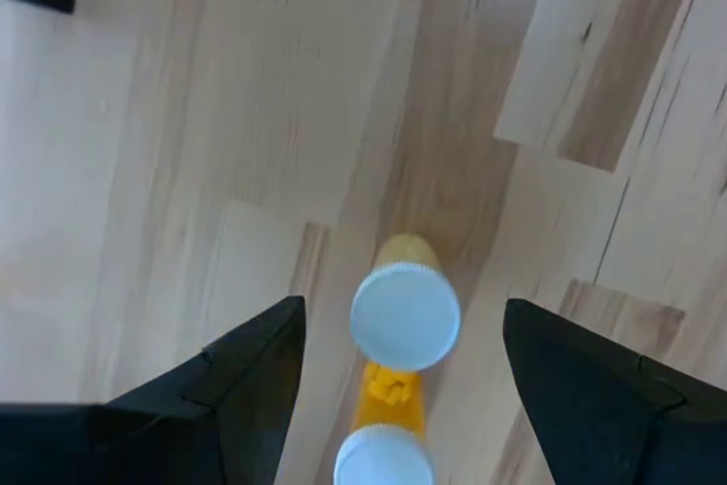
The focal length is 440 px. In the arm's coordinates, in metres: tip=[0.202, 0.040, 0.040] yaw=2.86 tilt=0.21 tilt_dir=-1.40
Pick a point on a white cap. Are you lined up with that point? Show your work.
White cap: pixel (384, 456)
Spot straight below the gripper: (414, 320)
Error right in the picture ≈ -0.007 m
Error up in the picture ≈ -0.034 m
Picture right, in the arm's axes = (cos(yaw), sin(yaw)) = (cos(2.86), sin(2.86)) = (-0.961, 0.278)
Picture up, in the arm's axes = (-sin(yaw), cos(yaw)) = (-0.278, -0.961)
Move = error right × picture right + error up × picture up = -0.007 × (-0.961, 0.278) + (-0.034) × (-0.278, -0.961) = (0.016, 0.031) m
Goal = tip + move = (0.202, 0.040) + (0.016, 0.031) = (0.218, 0.071) m
Length of the move = √(0.016² + 0.031²) = 0.035 m
Lined up (within 0.02 m)? 0.035 ≥ 0.02, so no
